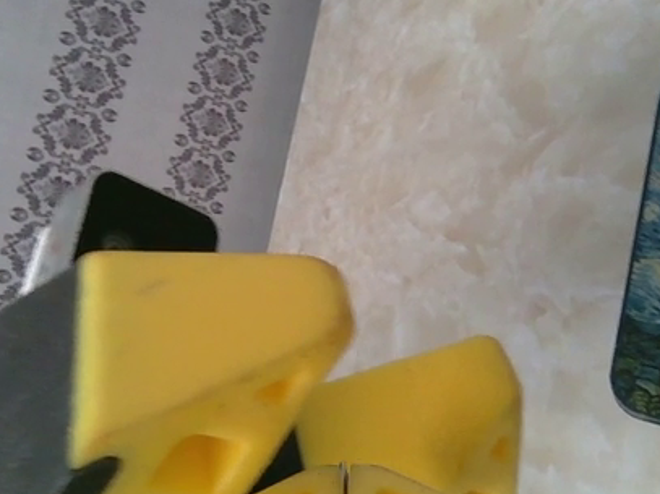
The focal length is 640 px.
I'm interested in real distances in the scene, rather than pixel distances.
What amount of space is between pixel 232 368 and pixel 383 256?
1.352 feet

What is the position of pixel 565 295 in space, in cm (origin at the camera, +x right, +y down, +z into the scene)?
(12.5, 2.6, 33.7)

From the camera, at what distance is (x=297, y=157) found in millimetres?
661

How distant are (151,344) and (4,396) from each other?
32mm

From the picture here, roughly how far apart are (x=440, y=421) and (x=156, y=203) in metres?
0.10

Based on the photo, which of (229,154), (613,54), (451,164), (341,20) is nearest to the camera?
(613,54)

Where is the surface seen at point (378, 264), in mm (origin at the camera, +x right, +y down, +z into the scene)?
(37, 14, 491)

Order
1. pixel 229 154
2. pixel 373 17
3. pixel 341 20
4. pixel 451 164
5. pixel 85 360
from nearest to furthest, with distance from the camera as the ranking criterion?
pixel 85 360, pixel 451 164, pixel 373 17, pixel 341 20, pixel 229 154

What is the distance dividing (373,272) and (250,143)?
0.30 metres

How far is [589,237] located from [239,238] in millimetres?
459

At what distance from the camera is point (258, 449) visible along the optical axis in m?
0.09

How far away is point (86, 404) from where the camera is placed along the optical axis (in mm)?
78

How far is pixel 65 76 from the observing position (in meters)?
0.63

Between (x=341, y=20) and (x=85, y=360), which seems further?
(x=341, y=20)

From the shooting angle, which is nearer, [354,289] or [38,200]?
[354,289]

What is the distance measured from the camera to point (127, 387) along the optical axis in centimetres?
7.9

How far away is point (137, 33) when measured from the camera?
666 mm

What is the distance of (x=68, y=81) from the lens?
63.2 cm

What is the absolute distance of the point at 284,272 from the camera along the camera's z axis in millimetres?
91

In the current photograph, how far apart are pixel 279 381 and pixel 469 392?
0.05m

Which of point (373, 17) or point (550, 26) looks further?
point (373, 17)

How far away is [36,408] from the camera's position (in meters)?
0.09

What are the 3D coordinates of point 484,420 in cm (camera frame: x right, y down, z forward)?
(2.9, 3.2, 11.7)
